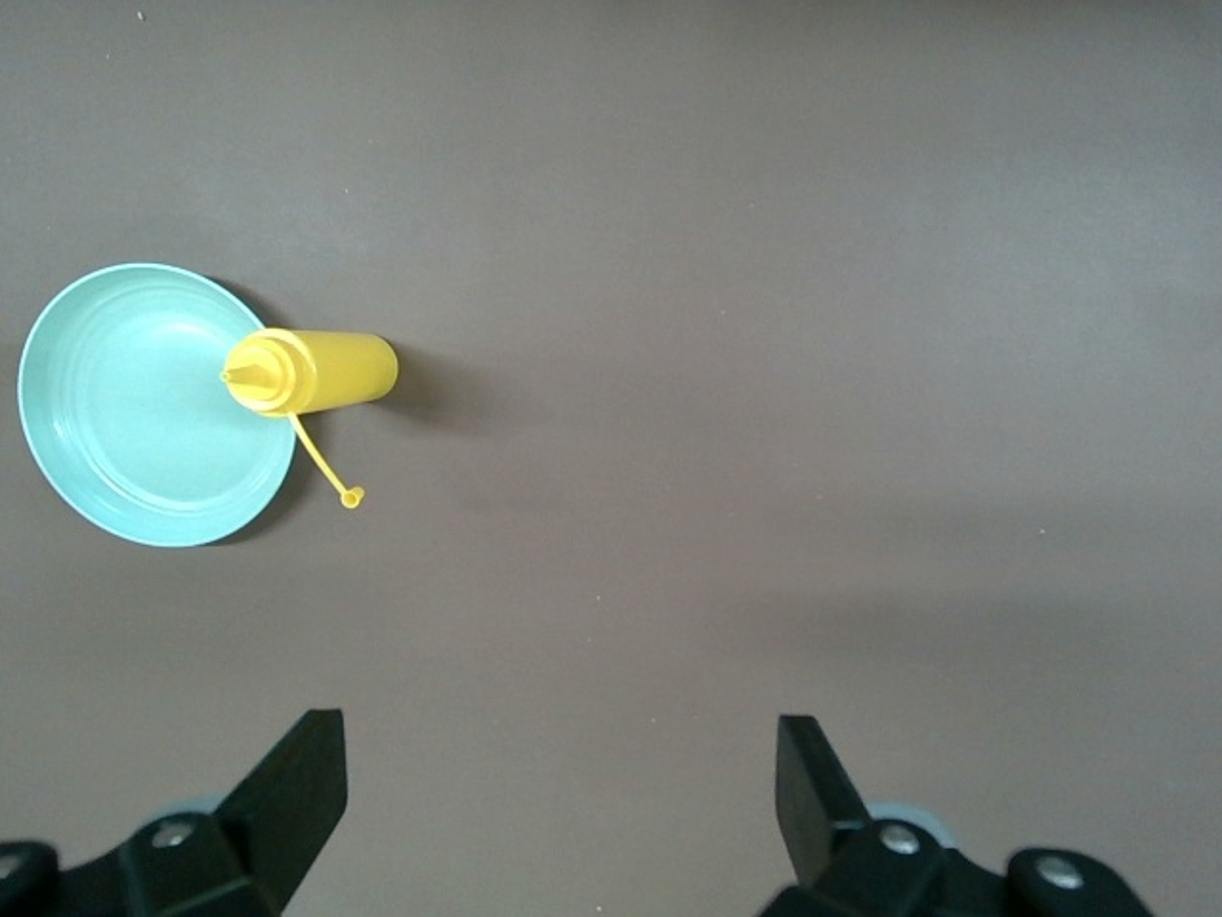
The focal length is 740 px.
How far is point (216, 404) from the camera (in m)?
0.528
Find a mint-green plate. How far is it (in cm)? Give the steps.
Pixel: (138, 434)
Edge pixels: (112, 269), (190, 542)
Size in the image = √((190 - 112)² + (542 - 269)²) = 284 px
Actual size ≈ 19.6 cm
Distance = focal length × actual size / size in the image = 740 × 19.6 / 284 = 51.1 cm
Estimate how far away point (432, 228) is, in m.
0.507
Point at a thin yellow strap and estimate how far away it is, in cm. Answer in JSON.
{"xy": [350, 495], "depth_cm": 42.0}
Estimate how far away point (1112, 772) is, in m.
0.551
